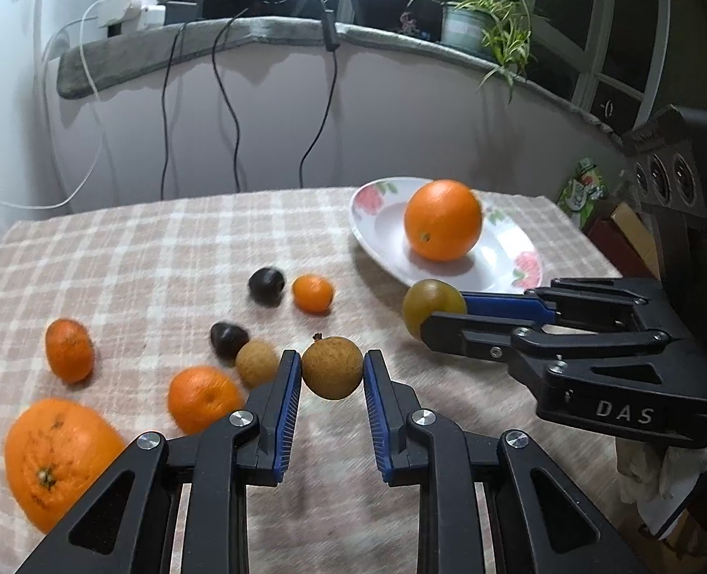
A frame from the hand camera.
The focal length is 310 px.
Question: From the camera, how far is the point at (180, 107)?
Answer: 341 millimeters.

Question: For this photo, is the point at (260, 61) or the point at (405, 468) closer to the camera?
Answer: The point at (405, 468).

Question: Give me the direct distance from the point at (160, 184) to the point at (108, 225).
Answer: 228 millimeters.

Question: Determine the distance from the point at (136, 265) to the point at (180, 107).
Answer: 291 millimeters.

